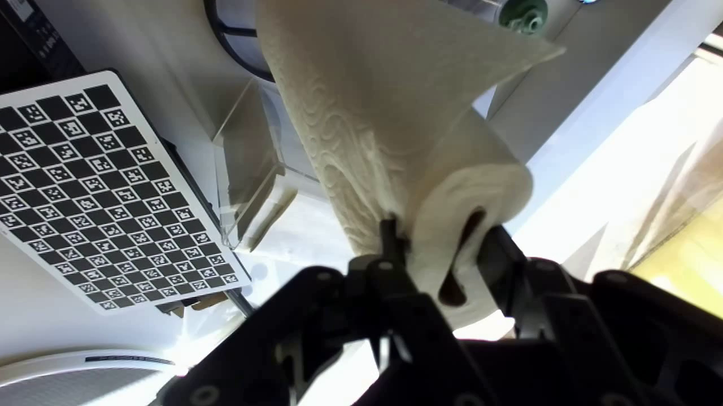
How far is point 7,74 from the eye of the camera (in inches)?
12.84

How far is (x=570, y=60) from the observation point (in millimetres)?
526

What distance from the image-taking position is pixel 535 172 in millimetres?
560

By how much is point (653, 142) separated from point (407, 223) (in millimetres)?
2753

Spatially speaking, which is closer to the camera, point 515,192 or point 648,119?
point 515,192

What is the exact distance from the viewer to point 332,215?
0.367 metres

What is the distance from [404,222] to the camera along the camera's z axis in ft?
0.502

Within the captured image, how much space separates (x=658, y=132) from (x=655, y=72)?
2.209 metres

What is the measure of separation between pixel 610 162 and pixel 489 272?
2.565m

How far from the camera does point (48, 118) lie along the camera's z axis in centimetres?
33.9

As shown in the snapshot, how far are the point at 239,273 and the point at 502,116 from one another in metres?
0.418

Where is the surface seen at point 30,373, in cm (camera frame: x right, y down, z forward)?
(-48.0, 24.3, 59.6)

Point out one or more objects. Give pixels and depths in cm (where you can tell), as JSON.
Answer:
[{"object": "paper towel", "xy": [361, 113]}, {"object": "checkered board", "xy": [101, 197], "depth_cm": 40.2}]

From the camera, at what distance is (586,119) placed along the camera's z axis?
20.75 inches

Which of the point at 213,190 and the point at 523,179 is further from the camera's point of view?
the point at 213,190

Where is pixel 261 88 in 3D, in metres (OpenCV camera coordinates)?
(-0.112, -0.127, 0.450)

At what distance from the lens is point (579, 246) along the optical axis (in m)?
2.864

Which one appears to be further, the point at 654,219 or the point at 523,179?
the point at 654,219
